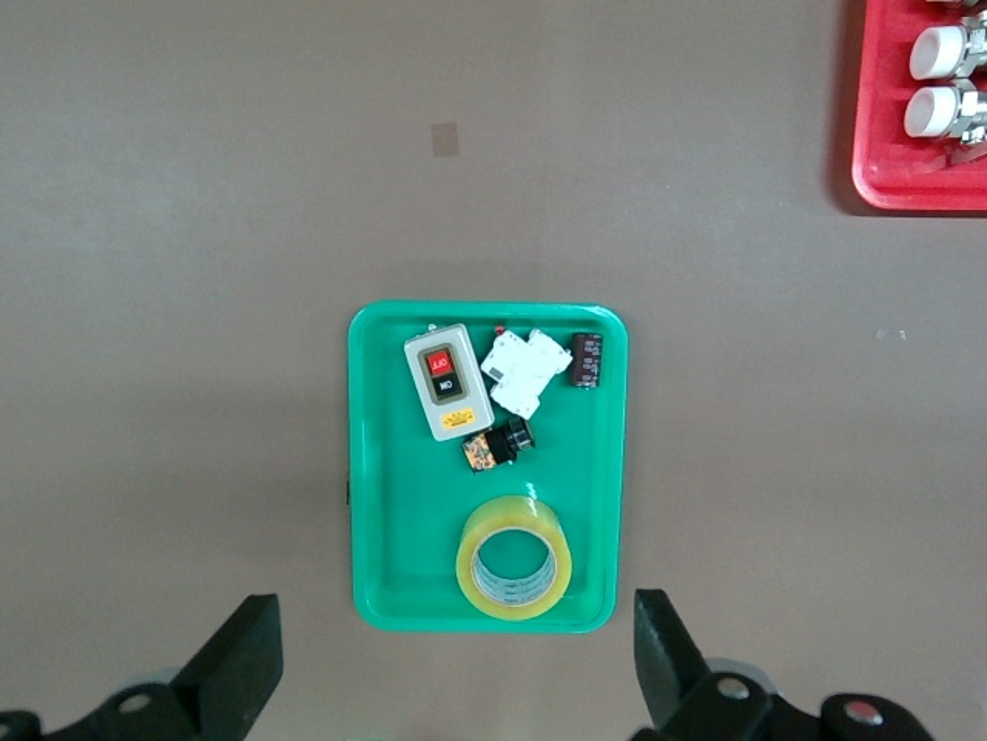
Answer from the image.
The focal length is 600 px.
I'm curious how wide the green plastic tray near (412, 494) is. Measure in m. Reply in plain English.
0.265 metres

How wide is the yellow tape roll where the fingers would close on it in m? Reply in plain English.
It measures about 0.109 metres.

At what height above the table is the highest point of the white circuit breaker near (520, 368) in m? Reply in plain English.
Its top is 0.037 metres up.

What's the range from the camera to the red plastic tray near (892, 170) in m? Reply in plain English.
The red plastic tray near (892, 170) sits about 0.554 metres away.

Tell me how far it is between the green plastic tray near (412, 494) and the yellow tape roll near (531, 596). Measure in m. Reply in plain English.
About 0.155 metres, straight-line.

